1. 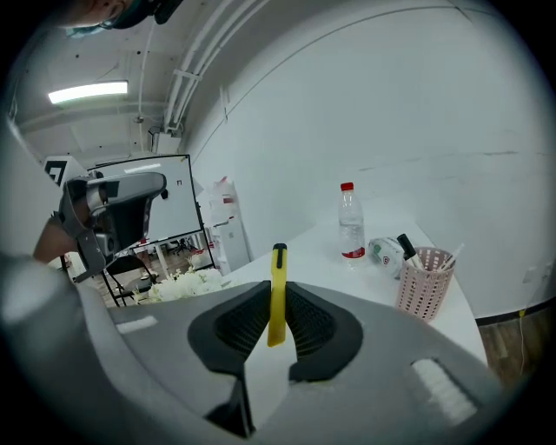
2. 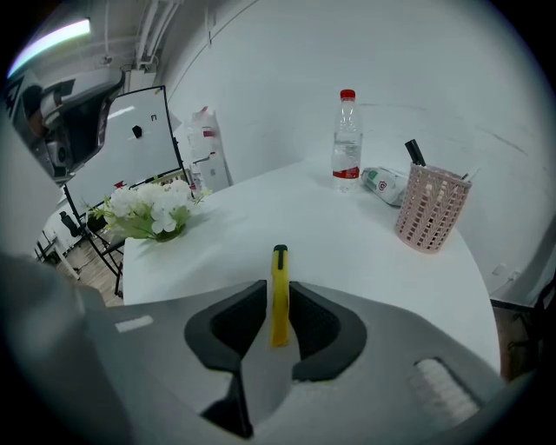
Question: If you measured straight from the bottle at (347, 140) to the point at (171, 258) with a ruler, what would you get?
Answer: About 38.1 centimeters

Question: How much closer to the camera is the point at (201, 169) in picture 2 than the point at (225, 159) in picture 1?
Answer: 36.8 centimeters

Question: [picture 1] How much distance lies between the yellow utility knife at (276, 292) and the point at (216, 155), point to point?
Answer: About 190.7 centimeters

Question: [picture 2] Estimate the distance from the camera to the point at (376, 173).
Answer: About 25.4 centimeters

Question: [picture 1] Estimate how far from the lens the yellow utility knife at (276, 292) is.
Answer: About 10.5 centimeters

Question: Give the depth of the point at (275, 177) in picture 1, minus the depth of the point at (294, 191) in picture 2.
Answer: 68.3 centimeters

